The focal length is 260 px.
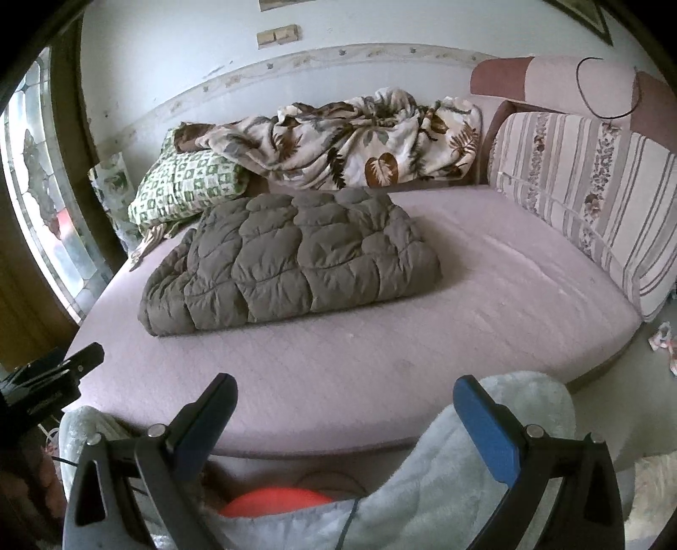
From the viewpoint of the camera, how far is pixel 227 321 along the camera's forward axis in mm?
375

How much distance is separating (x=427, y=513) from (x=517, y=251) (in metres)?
0.514

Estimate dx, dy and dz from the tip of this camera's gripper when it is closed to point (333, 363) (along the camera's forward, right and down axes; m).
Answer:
(0.210, -0.014, 0.052)

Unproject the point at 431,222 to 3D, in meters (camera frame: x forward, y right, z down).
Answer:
(0.581, 0.212, -0.179)

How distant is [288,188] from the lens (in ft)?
2.740

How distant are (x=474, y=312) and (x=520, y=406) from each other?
0.194m

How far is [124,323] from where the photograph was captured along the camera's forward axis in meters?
0.440

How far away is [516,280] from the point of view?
0.401 m

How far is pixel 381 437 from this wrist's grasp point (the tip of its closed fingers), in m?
0.204

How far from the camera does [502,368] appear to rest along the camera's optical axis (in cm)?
29.1

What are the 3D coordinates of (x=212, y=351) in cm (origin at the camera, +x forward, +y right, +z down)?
(36.6, -20.6, 8.6)

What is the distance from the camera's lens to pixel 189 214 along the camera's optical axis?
2.676ft

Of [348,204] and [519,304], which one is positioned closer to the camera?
[519,304]

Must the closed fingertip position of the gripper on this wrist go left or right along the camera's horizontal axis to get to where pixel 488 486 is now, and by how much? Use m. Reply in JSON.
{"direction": "right", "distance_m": 0.116}

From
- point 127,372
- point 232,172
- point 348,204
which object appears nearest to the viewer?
point 127,372

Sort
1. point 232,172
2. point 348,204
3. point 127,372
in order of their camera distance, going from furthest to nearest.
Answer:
point 232,172
point 348,204
point 127,372

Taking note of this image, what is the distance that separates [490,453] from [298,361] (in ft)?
0.993

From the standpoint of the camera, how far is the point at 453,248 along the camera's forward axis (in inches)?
19.09

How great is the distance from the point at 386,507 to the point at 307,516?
141mm

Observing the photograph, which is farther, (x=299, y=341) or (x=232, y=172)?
(x=232, y=172)

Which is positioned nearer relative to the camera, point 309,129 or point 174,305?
point 174,305

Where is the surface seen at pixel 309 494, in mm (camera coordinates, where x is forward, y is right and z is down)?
(294, -48, 284)

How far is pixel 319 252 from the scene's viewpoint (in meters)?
0.381

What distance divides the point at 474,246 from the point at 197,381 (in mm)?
562

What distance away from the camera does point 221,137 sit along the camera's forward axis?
2.351 ft

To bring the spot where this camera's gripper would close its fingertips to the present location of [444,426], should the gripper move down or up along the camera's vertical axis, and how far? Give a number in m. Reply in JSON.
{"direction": "down", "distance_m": 0.086}

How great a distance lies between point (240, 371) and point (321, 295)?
0.162 m
